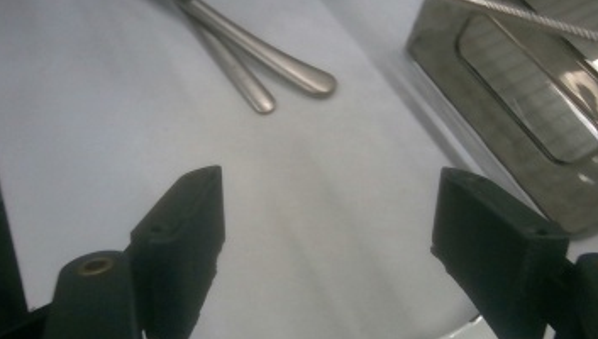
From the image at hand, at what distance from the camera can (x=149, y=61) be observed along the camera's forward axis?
225mm

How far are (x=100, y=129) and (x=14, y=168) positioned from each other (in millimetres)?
47

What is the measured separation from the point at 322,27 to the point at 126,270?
21.6cm

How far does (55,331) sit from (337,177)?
16.0 centimetres

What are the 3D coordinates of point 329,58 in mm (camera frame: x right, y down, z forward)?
(19, -70, 233)

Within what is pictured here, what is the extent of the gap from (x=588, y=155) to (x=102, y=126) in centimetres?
24.0

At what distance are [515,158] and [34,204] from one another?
0.821 feet

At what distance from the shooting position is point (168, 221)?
72 millimetres

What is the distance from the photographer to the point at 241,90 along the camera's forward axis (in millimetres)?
218

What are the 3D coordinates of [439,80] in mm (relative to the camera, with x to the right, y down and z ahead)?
(84, -53, 220)

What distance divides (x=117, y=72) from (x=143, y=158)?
0.063 m

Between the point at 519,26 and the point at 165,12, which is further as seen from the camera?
the point at 165,12

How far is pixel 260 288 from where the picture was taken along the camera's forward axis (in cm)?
17.5

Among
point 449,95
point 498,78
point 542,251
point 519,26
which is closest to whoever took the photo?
point 542,251

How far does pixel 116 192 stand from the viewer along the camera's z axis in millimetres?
190

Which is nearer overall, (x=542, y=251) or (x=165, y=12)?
(x=542, y=251)

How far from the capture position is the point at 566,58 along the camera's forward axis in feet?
0.476

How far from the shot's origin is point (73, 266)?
65mm

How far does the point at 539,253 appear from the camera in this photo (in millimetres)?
68

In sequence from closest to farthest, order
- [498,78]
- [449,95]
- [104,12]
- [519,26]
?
1. [519,26]
2. [498,78]
3. [449,95]
4. [104,12]

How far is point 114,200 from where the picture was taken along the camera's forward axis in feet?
0.619

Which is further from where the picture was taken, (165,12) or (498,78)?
(165,12)

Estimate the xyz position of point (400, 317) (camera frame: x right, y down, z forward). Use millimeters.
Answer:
(47, 69, 173)
